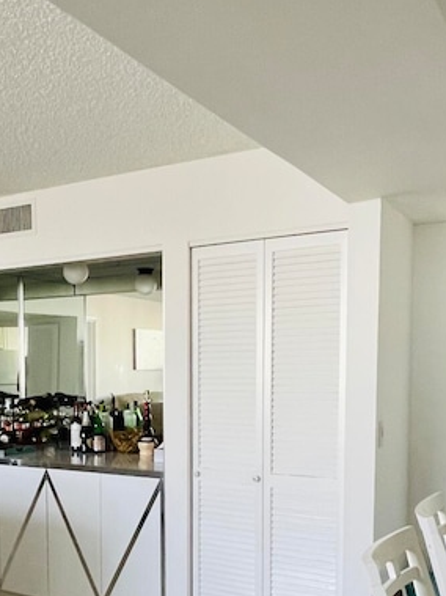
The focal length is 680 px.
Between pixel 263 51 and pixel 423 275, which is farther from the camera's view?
pixel 423 275

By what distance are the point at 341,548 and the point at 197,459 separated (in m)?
0.79

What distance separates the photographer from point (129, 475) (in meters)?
3.47

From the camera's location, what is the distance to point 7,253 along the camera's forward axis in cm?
389

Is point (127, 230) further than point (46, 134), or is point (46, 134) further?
point (127, 230)

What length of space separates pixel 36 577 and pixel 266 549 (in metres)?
1.47

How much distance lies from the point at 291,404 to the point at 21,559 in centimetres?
192

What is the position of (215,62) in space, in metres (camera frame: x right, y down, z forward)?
(-0.03, -0.49, 1.60)

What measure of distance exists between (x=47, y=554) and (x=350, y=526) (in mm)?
1768

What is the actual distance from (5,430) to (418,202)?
8.99 feet

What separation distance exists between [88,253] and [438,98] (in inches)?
83.9

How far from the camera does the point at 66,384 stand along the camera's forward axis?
4370 mm

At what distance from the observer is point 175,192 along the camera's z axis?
136 inches

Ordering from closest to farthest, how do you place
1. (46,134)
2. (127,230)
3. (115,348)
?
(46,134)
(127,230)
(115,348)

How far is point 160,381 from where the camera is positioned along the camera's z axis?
4064 mm

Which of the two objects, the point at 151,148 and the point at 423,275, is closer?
the point at 151,148

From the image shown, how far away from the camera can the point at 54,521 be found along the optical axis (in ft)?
12.0

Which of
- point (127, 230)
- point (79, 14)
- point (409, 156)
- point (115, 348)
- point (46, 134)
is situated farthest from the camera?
point (115, 348)

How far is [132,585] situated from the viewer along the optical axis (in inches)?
134

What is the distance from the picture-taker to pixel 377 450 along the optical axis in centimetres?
300

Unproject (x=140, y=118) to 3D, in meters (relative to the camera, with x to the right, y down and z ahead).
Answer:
(-0.34, -0.68, 2.80)

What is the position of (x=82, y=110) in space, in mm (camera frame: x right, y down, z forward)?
(-544, -690, 2685)

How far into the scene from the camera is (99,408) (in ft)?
13.8
